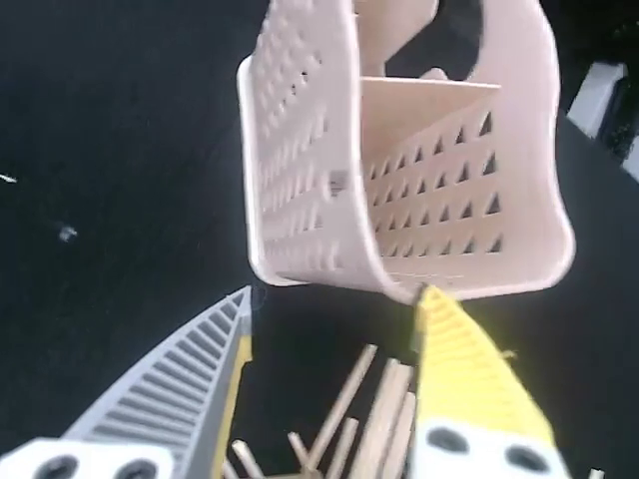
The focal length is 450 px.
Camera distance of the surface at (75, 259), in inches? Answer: 9.5
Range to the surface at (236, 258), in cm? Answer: 26.4
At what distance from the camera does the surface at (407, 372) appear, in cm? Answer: 29.1
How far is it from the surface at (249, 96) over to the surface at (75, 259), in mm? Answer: 132
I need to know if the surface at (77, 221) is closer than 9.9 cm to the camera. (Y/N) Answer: N
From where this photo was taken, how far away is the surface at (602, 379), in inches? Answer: 13.2
